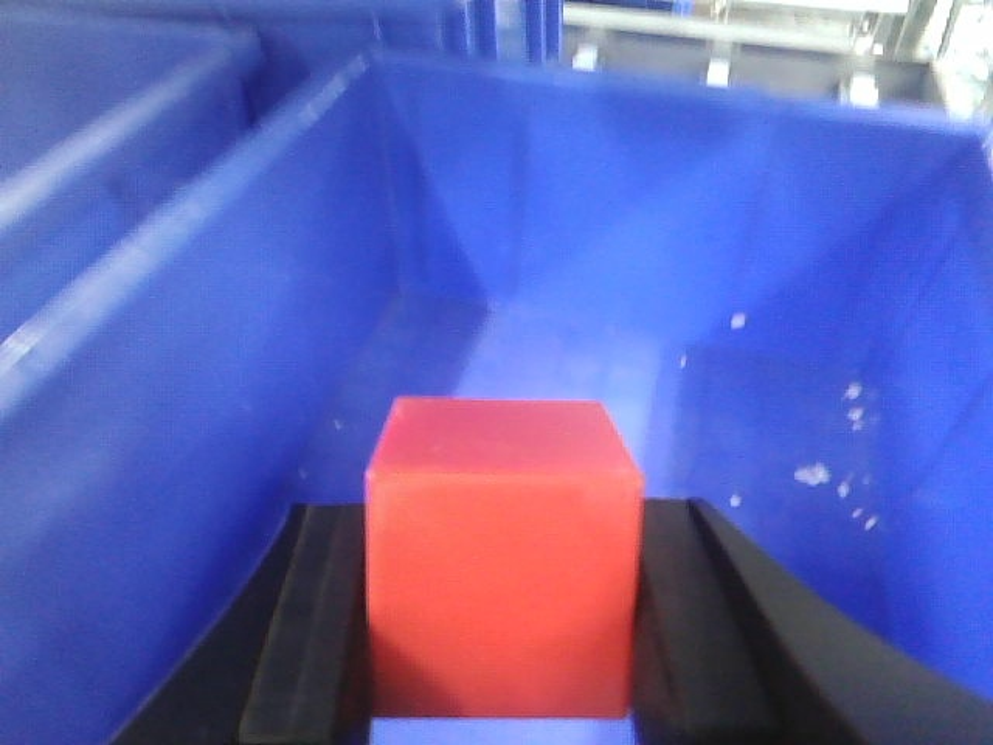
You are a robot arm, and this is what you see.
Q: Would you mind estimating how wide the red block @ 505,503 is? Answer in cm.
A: Somewhere near 3.4 centimeters.
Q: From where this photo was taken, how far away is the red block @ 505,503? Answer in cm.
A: About 9.6 centimeters.
